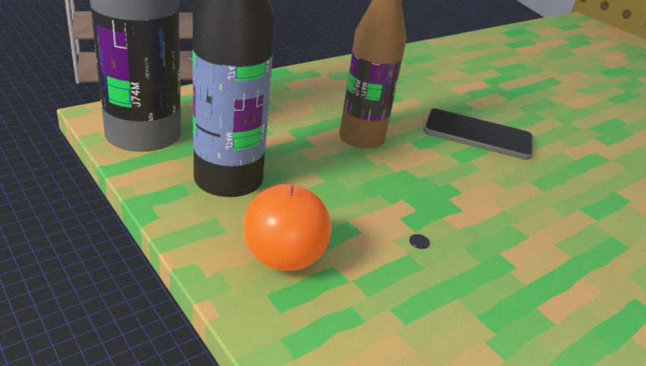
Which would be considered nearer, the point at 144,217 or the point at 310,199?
the point at 310,199

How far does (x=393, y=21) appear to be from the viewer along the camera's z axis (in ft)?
2.123

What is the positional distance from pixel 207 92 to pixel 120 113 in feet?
0.464

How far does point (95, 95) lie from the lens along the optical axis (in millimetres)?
2208

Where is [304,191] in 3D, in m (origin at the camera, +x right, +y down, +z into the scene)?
(-0.017, 0.008, 0.521)

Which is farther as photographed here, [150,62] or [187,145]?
[187,145]

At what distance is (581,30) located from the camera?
1229 millimetres

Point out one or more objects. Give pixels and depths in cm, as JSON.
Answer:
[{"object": "phone", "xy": [479, 133], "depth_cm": 78.3}]

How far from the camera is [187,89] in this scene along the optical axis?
2.629ft

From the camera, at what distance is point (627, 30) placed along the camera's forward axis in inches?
49.47

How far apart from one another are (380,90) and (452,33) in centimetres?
273.7

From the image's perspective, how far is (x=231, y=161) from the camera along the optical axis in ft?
1.940

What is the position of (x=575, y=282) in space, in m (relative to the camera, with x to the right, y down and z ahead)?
(0.249, 0.098, 0.574)

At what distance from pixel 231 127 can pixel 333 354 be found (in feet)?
0.778

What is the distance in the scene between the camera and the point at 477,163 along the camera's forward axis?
2.413 ft

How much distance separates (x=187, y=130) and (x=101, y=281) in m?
0.894

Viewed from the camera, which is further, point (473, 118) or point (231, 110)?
point (473, 118)

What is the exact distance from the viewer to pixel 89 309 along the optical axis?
138.5 cm
